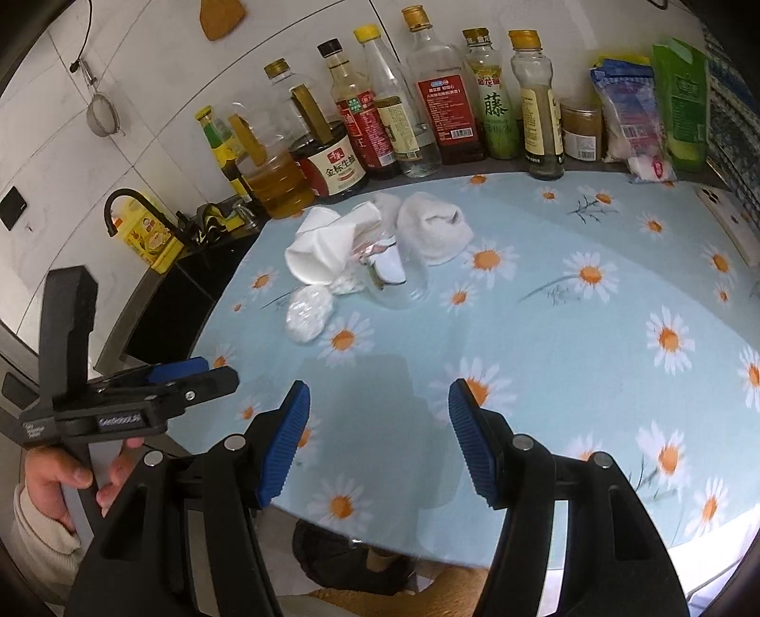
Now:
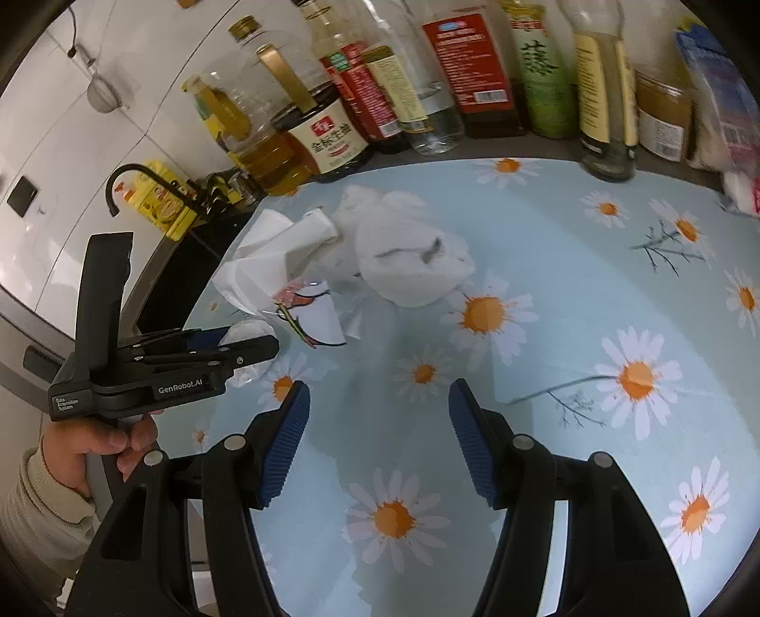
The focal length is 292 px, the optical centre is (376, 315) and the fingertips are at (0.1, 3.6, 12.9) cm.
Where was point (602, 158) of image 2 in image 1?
[540, 166]
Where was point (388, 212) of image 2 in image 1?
[422, 199]
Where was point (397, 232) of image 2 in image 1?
[434, 206]
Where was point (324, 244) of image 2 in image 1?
[370, 227]
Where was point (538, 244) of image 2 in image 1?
[509, 220]
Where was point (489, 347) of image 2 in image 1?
[495, 275]
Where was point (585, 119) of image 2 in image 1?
[528, 142]
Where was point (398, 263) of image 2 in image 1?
[436, 225]
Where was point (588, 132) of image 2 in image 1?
[530, 150]
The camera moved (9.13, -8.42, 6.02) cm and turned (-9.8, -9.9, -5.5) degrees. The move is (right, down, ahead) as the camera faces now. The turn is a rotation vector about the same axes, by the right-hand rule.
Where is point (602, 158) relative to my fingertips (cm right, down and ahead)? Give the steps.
Same point in image 1: (540, 166)
Lens distortion: too large to triangulate
Depth ~ 15.3 cm
Right of the camera ~ 17.8 cm
Down from the camera ~ -12.4 cm
Offset = (right, down, depth) - fingertips = (17.8, -12.4, 15.3) - (0.1, 3.6, 12.9) = (17.7, -16.0, 2.4) cm
Is that point where the fingertips would close? no
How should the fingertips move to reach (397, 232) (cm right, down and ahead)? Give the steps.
Same point in image 1: (434, 206)
Lens distortion: small
Without the rotation = (434, 206) rotated by (9.8, 9.9, 5.5) degrees = (511, 146)
Parallax in x = 511 - 397 = 114 px
Pixels from centre = 511 - 376 = 135 px
Depth = (focal length * move right - pixels from centre * move ahead) / parallax = (292 * 9.13 - 135 * 6.02) / 114 = (2665.96 - 812.7) / 114 = 1853.26 / 114 = 16.3 cm
Right of the camera = (x - centre x) * depth / focal length = (397 - 376) * 16.3 / 292 = 1.2 cm
Down from the camera = (y - centre y) * depth / focal length = (232 - 315) * 16.3 / 292 = -4.6 cm
Offset = (right, down, depth) - fingertips = (1.2, -4.6, 16.3) - (0.1, 3.6, 12.9) = (1.1, -8.2, 3.4) cm
Is that point where the fingertips would close? no
